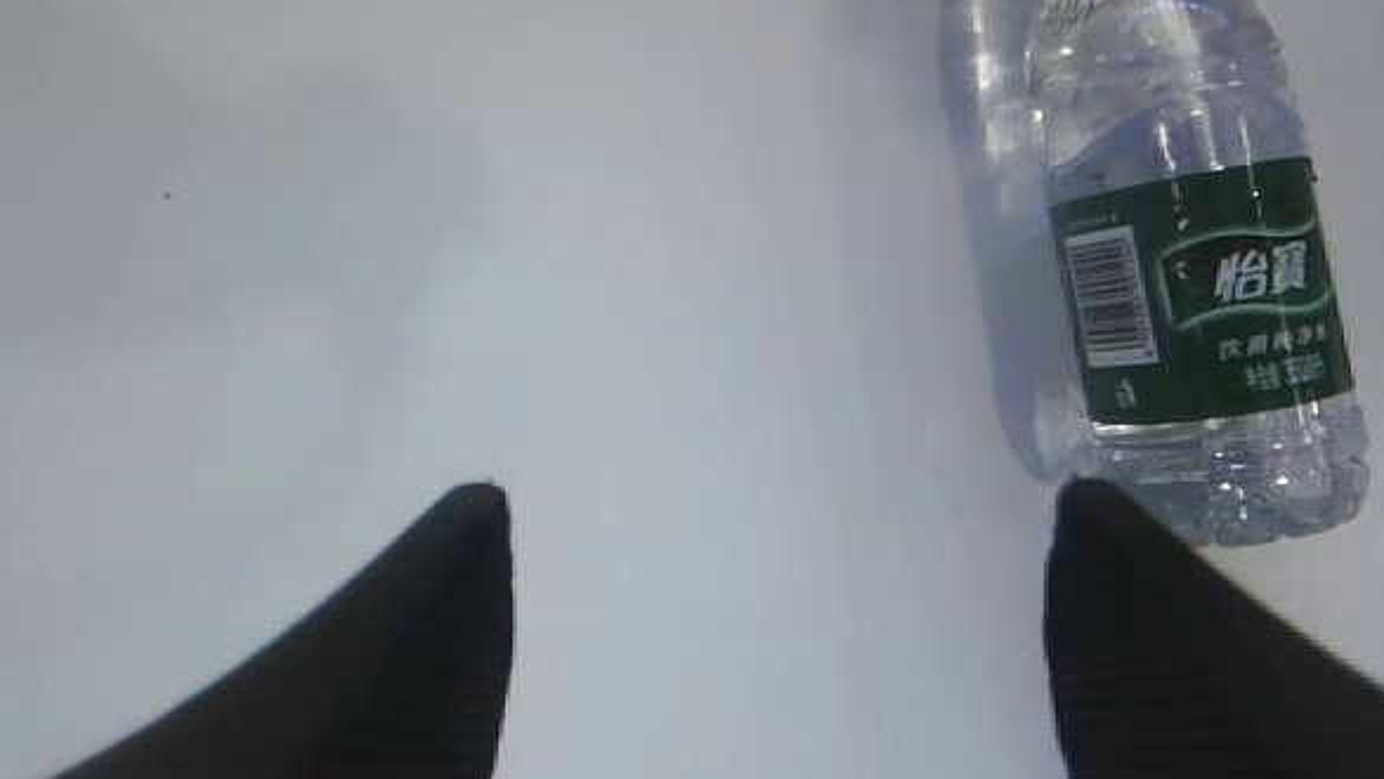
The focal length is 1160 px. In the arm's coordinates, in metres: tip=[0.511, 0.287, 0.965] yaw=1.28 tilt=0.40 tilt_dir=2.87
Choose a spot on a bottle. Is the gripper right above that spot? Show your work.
Bottle: at (1177, 168)
Where the gripper would land: (772, 397)
Error right in the image ≈ 0.089 m
Error up in the image ≈ 0.057 m
Image right, in the arm's axes = (cos(yaw), sin(yaw)) = (cos(1.28), sin(1.28)) = (0.287, 0.958)
Image up, in the arm's axes = (-sin(yaw), cos(yaw)) = (-0.958, 0.287)
Move = error right × image right + error up × image up = 0.089 × (0.287, 0.958) + 0.057 × (-0.958, 0.287) = (-0.029, 0.102) m
Target = tip + move = (0.511, 0.287) + (-0.029, 0.102) = (0.482, 0.389) m
Length of the move = √((-0.029)² + 0.102²) = 0.106 m
Lined up (within 0.02 m)? 0.106 ≥ 0.02, so no
